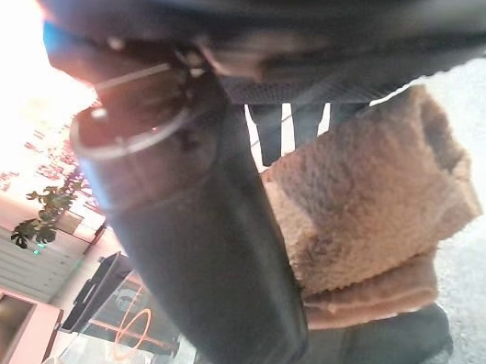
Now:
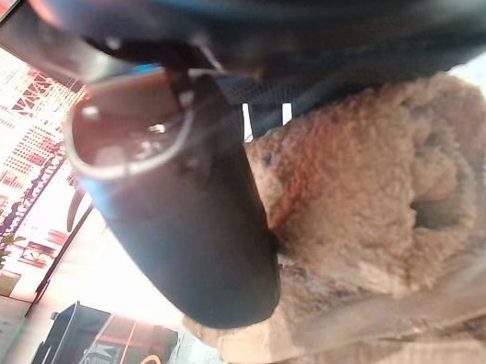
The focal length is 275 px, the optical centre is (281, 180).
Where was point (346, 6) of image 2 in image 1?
on the gripper
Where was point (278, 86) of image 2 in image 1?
on the gripper
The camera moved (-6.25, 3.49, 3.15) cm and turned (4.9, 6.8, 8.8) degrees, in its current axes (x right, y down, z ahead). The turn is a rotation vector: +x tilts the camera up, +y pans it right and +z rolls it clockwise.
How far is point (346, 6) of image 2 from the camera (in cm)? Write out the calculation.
In image 1: it moves with the camera, so can't triangulate
Depth by eye ≈ 4.5 cm
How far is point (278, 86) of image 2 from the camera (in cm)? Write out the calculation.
In image 1: it moves with the camera, so can't triangulate
Depth by eye ≈ 6.2 cm
